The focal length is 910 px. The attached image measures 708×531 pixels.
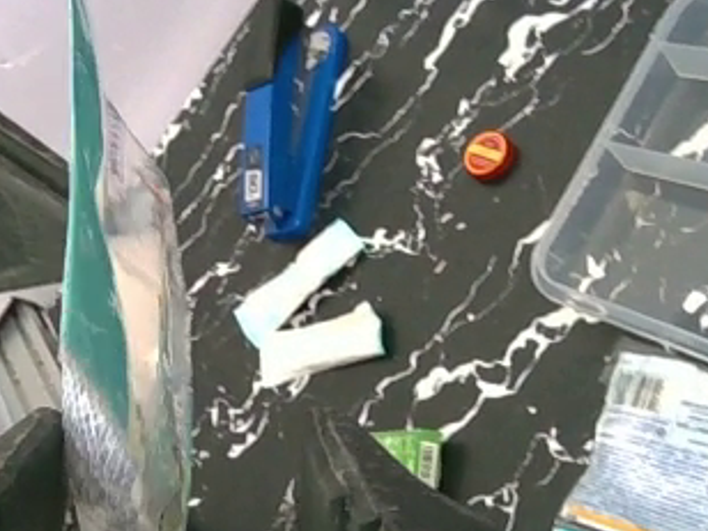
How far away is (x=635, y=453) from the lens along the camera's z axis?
36.5cm

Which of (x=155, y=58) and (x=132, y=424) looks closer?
(x=132, y=424)

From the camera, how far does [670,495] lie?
1.153ft

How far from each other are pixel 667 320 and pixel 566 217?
7.2 centimetres

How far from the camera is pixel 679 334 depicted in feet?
1.226

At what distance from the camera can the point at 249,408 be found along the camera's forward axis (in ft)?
1.733

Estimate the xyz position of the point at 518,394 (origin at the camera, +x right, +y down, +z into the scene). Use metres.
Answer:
(0.074, 0.059, 0.424)

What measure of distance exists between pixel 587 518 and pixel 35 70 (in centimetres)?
50.4

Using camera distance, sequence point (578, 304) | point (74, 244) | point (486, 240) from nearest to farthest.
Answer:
point (74, 244) < point (578, 304) < point (486, 240)

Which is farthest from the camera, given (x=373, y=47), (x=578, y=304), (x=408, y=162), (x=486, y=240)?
(x=373, y=47)

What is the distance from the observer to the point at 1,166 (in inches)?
6.09

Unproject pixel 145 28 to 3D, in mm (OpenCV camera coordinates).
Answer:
(-160, -182, 691)

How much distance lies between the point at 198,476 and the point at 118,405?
41.9 centimetres

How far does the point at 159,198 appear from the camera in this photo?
15.1 cm

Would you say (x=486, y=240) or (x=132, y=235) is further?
(x=486, y=240)

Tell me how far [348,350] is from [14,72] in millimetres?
353

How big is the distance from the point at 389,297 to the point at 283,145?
0.413 feet

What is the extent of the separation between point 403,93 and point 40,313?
0.370 metres

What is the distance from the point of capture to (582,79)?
47.3 cm

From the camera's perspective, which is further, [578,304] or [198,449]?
[198,449]

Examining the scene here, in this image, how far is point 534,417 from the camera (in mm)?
414

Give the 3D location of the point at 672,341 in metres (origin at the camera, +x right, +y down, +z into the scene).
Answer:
(0.125, 0.031, 0.377)

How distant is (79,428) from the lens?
0.128m
